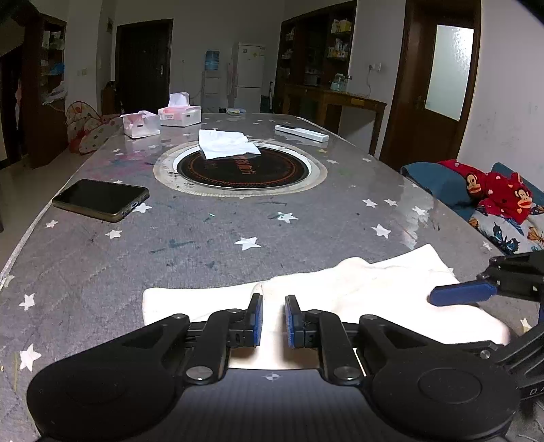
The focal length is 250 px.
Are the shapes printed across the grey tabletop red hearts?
No, they're white stars.
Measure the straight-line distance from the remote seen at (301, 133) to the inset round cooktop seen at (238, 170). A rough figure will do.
~321 mm
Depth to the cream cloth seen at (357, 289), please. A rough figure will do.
~186 mm
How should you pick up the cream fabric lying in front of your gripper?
Pinch a raised fold gently between your fingertips and lift slowly so the fabric doesn't slip or drag.
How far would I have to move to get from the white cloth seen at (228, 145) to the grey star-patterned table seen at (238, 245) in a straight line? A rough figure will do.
~348 mm
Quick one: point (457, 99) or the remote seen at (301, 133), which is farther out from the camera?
point (457, 99)
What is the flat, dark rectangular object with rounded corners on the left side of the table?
It's a smartphone lying flat on the table.
